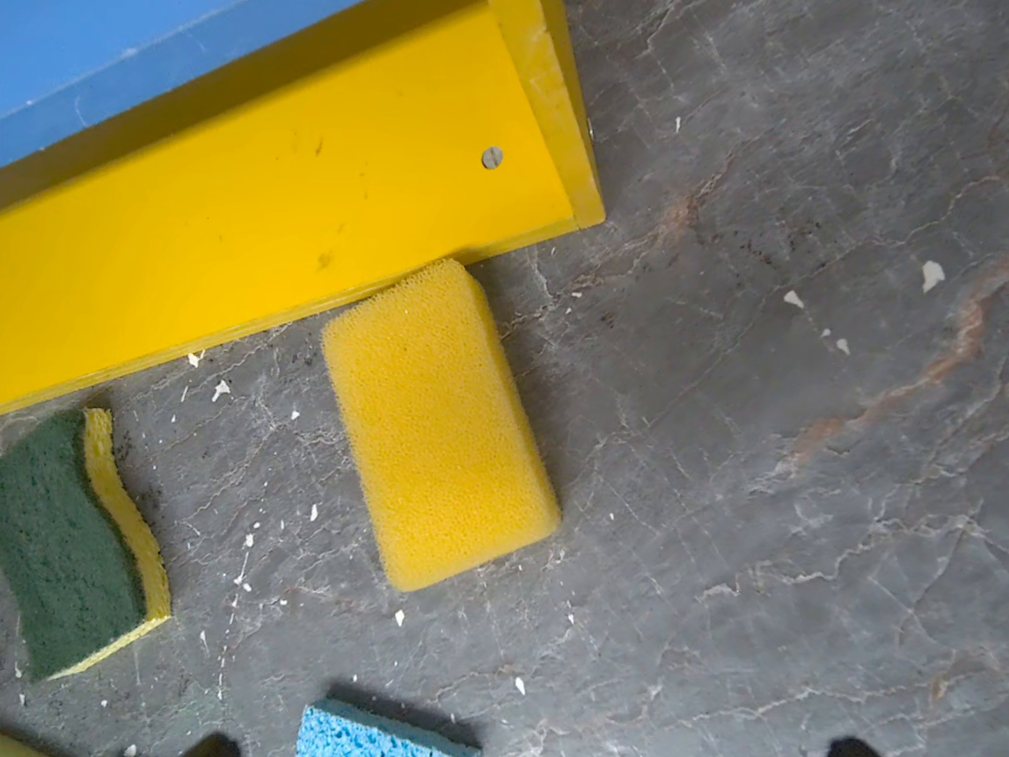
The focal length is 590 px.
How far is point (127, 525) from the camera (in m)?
0.29
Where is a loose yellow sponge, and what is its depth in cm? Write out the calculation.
Pixel: (442, 426)
Opposite edges: (385, 291), (480, 564)
Apparent span = sqrt((480 - 385)^2 + (564 - 291)^2) = 289 px
Actual span ≈ 11.2 cm
Depth = focal length * actual span / apparent span = 590 * 11.2 / 289 = 22.9 cm
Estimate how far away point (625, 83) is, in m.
0.26
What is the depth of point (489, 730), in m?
0.24
